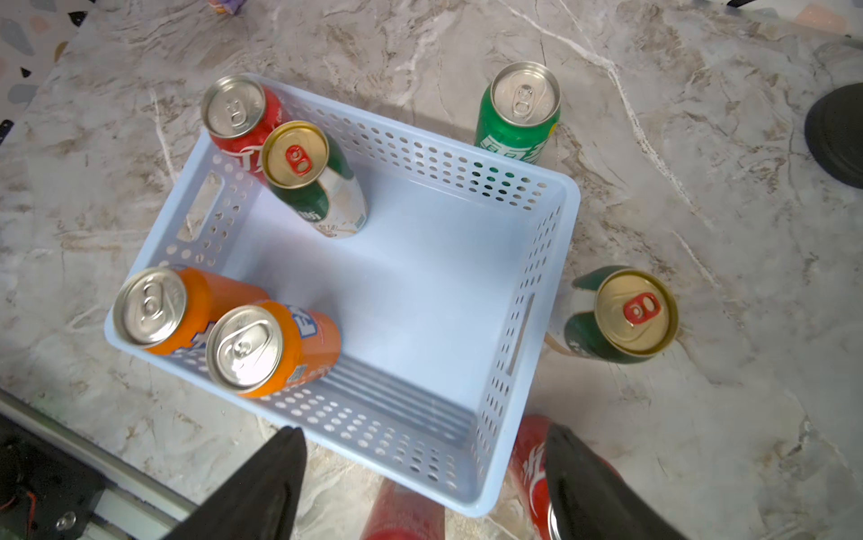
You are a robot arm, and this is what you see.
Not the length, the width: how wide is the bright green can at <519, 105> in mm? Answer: Roughly 61 mm.
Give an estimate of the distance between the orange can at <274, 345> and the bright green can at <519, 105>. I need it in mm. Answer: Roughly 247 mm.
